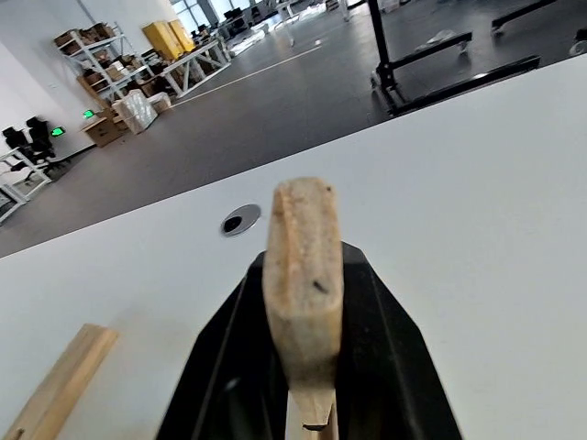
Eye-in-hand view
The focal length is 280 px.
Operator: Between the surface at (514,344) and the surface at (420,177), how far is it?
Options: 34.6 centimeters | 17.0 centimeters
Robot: 17.0 centimeters
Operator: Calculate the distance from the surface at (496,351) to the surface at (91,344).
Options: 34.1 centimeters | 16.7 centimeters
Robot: 34.1 centimeters
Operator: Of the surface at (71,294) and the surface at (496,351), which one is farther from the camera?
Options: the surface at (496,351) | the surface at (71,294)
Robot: the surface at (71,294)
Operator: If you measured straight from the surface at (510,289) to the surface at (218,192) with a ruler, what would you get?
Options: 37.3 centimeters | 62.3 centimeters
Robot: 37.3 centimeters
